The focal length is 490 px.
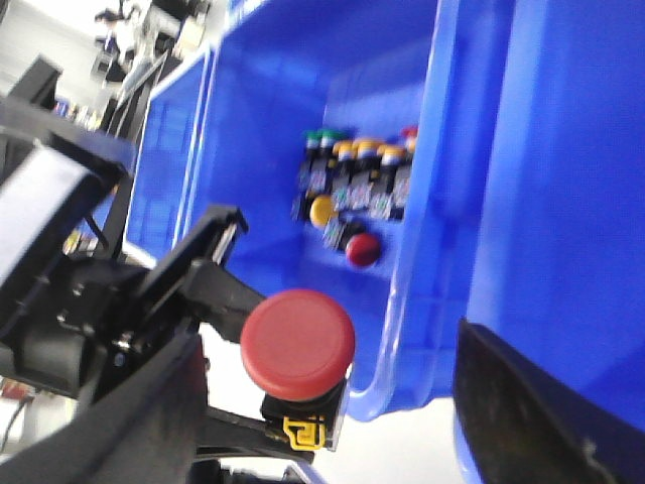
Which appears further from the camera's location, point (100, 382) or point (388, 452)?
point (388, 452)

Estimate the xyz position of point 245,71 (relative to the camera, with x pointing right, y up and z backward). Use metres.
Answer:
(-0.103, 0.204, -0.629)

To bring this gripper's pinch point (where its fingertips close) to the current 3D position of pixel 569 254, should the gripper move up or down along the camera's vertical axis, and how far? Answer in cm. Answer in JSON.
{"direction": "up", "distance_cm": 2.3}

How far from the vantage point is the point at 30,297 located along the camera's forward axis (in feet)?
0.645

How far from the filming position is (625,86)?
0.688 feet

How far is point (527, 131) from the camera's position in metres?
0.192

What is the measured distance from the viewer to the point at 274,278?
0.656 m

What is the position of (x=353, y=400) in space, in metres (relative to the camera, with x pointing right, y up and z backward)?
(0.014, -0.089, -0.260)

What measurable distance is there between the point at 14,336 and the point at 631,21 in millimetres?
283

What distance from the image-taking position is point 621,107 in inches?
8.20

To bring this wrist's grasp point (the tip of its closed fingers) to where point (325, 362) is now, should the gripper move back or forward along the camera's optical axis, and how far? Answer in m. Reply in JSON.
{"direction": "forward", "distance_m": 0.050}

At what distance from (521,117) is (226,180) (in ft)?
1.544

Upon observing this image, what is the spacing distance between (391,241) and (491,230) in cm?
31.8

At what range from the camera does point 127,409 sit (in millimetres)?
81

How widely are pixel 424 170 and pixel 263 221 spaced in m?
0.416

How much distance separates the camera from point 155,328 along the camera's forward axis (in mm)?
223

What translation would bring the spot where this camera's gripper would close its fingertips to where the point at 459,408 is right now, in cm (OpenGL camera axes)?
(3.0, -0.9, 0.2)

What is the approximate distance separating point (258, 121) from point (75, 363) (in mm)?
484

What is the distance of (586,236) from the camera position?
0.201m

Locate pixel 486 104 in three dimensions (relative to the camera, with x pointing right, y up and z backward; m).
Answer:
(0.081, 0.065, -0.252)

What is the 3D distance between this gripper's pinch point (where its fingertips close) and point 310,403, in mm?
85

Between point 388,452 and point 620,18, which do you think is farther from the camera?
point 388,452

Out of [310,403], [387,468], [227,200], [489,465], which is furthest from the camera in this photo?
[227,200]

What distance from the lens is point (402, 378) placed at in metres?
0.245

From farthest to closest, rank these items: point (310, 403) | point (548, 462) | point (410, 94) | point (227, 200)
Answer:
point (227, 200)
point (410, 94)
point (310, 403)
point (548, 462)

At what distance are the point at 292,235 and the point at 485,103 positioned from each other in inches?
17.26

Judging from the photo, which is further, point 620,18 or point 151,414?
point 620,18
